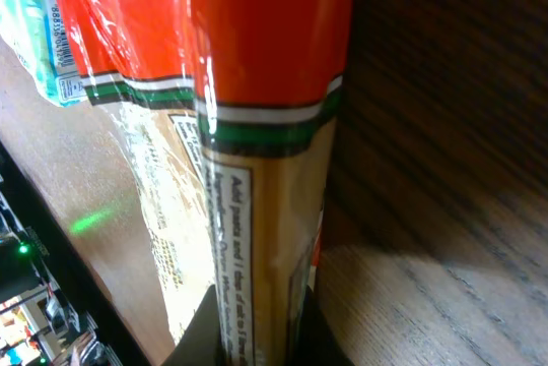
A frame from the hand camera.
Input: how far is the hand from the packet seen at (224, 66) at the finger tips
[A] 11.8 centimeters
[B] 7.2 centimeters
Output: [B] 7.2 centimeters
